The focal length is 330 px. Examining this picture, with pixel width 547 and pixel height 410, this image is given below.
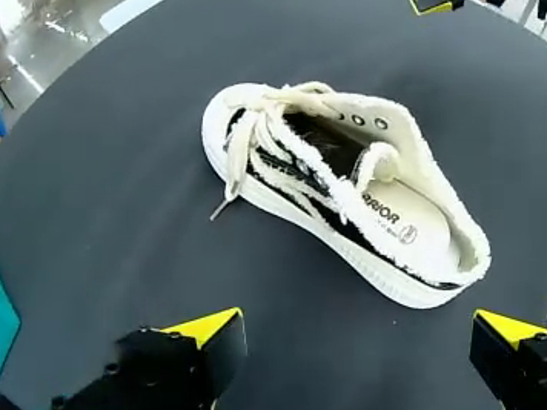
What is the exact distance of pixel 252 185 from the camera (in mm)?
252

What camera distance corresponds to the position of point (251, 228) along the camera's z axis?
0.263 m

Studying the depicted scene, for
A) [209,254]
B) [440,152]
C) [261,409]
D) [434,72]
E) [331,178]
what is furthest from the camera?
[434,72]

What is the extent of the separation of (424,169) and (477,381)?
0.166m

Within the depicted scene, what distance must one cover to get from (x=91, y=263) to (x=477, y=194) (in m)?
0.360

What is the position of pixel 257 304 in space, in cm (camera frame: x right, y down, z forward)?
(-1.4, 7.3, 23.2)

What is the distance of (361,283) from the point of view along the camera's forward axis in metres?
0.231

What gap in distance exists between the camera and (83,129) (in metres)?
0.344

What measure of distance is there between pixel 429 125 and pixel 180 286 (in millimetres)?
280

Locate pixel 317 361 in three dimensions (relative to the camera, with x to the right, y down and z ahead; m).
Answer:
(0.025, 0.109, 0.208)

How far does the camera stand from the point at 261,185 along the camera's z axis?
0.243 meters

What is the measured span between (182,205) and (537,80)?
19.64 inches

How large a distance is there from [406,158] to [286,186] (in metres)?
0.083

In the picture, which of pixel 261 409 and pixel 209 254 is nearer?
pixel 261 409

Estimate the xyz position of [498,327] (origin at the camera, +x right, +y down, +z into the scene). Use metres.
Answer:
(0.071, 0.042, 0.082)

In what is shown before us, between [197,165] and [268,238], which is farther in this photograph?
[197,165]

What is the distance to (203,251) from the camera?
0.257m

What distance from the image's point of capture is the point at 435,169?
0.651 ft

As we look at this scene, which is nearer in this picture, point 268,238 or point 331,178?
point 331,178

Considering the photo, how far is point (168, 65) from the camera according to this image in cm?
38.2

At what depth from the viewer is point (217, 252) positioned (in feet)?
0.837

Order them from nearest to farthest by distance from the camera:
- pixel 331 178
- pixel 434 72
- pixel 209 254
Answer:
1. pixel 331 178
2. pixel 209 254
3. pixel 434 72

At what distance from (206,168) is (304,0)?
34.0cm
